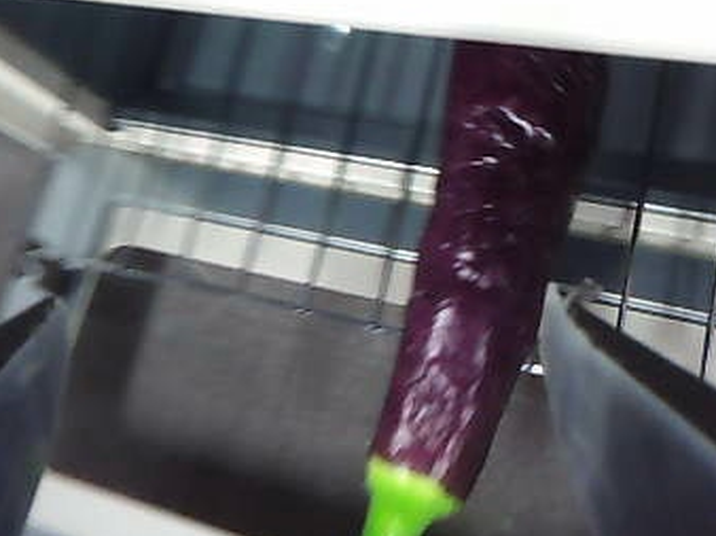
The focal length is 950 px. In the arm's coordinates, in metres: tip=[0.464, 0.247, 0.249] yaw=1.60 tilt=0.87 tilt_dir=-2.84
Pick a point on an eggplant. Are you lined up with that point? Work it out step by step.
Eggplant: at (524, 106)
Going straight down, the gripper lands at: (462, 452)
Gap right in the picture ~ 0.025 m
Gap up in the picture ~ 0.083 m
Picture right, in the arm's axes = (cos(yaw), sin(yaw)) = (cos(1.60), sin(1.60)) = (-0.029, 1.000)
Picture up, in the arm's axes = (-sin(yaw), cos(yaw)) = (-1.000, -0.029)
Move = gap right * picture right + gap up * picture up = 0.025 * (-0.029, 1.000) + 0.083 * (-1.000, -0.029) = (-0.084, 0.023) m
Target = tip + move = (0.464, 0.247) + (-0.084, 0.023) = (0.380, 0.270) m
Length of the move = sqrt((-0.084)**2 + 0.023**2) = 0.087 m
Lined up (within 0.02 m)? 0.087 >= 0.02, so no
